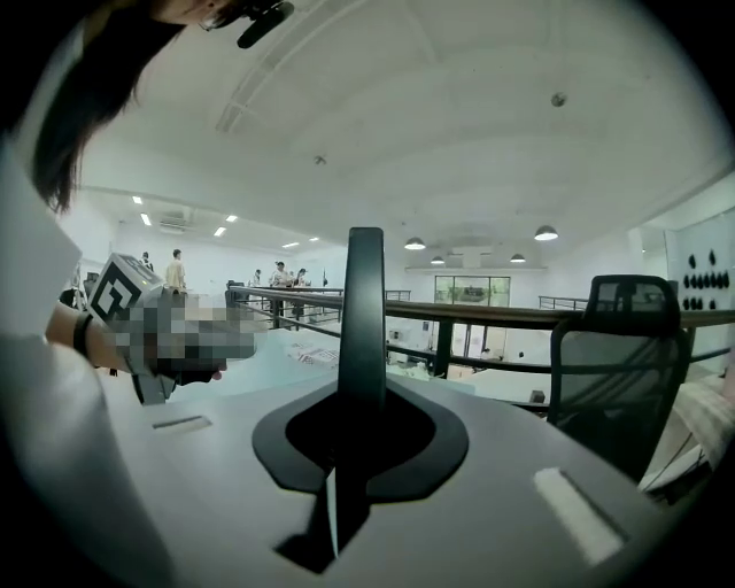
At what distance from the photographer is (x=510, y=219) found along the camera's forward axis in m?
3.78

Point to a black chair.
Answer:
(609, 366)

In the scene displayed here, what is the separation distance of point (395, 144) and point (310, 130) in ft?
4.45

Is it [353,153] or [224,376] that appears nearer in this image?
[224,376]

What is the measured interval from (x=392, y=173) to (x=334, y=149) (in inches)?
47.84

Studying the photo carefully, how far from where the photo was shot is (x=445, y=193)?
11.466ft

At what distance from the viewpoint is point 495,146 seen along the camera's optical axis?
2.06 metres

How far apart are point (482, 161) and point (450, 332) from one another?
11.598 feet

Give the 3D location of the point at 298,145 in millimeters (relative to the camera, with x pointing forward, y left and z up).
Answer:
(2018, 1024, 2051)

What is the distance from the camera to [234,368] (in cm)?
53.0

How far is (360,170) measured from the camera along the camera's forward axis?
279.6 cm

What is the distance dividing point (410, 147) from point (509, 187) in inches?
93.81

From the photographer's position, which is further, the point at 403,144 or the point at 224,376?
the point at 403,144

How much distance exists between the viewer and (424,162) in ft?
8.95

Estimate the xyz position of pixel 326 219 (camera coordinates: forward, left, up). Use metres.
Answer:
(3.600, 0.906, 1.440)

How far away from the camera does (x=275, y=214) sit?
2854mm

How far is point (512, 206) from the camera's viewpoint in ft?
10.80

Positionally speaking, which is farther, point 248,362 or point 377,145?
point 377,145
